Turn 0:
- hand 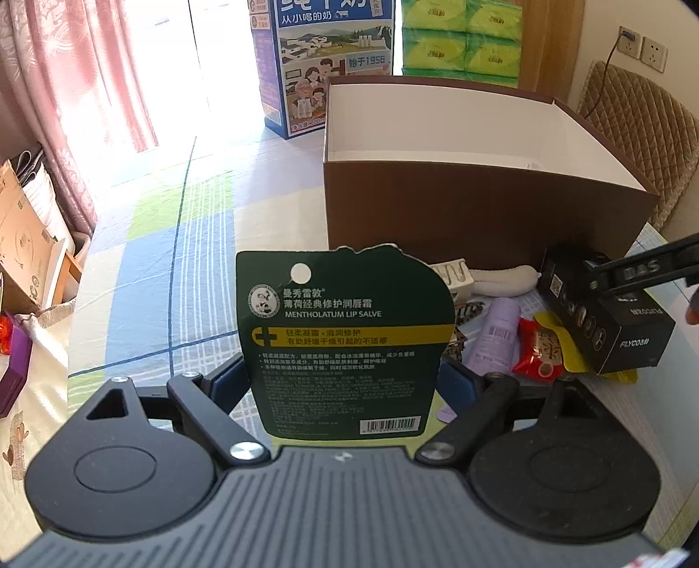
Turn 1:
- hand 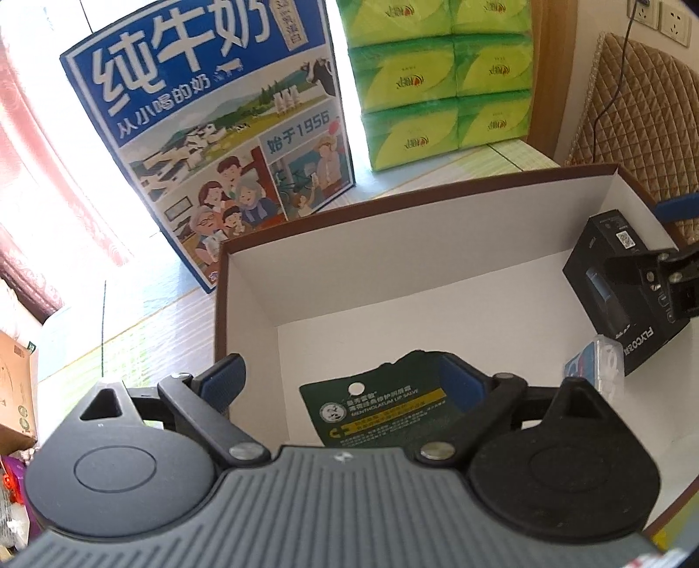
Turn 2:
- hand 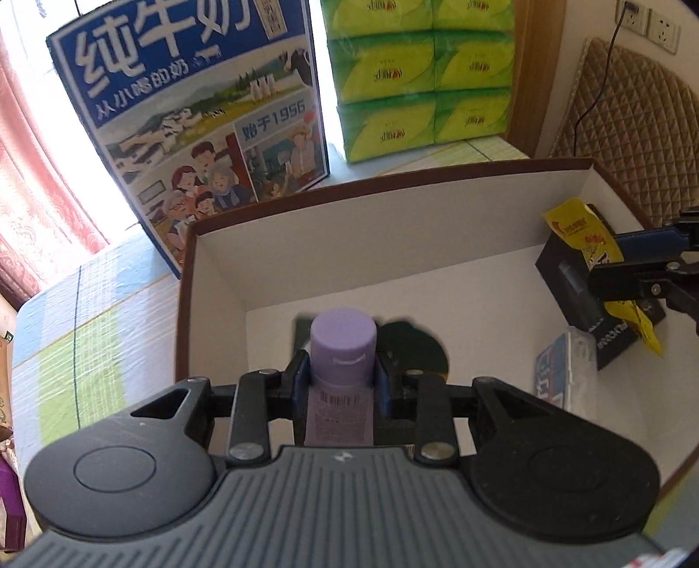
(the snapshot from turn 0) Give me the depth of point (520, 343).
24.3 cm
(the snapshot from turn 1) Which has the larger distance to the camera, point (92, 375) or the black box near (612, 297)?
Point (92, 375)
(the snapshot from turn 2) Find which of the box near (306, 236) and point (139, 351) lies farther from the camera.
Point (139, 351)
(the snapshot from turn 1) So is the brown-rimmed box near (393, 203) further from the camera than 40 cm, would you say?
No
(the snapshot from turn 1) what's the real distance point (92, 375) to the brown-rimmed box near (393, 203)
37.4 cm
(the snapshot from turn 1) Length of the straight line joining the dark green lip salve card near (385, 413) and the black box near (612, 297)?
21.6 cm
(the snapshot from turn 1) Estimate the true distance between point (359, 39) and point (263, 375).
33.3 cm
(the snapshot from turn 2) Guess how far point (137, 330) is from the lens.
28.7 cm
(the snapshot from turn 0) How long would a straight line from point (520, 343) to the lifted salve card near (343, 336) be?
19.5 cm
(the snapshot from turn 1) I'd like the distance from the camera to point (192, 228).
27.1 cm
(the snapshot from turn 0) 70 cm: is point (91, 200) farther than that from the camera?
Yes
